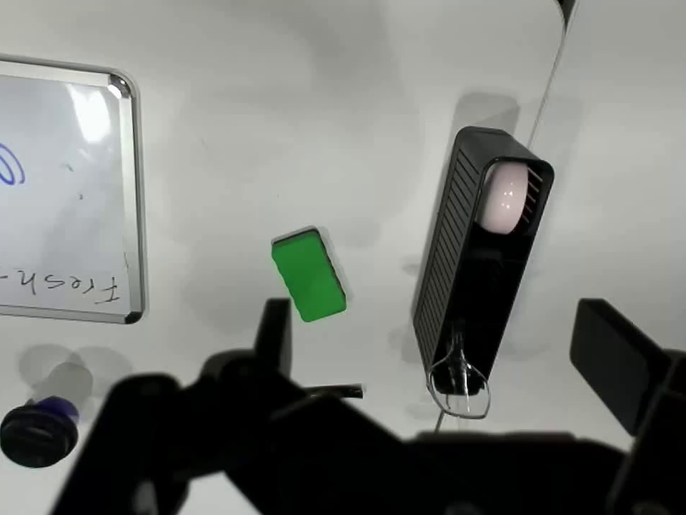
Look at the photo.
I'd like the distance from the camera to the table seen at x=228, y=157.
=> Maybe 0.533 m.
Distance between the duster seen at x=308, y=275 and the surface at x=564, y=81 please
=> Roughly 0.326 m.
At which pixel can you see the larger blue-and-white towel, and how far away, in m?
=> I can't answer that: there isn't a larger blue-and-white towel in the photo.
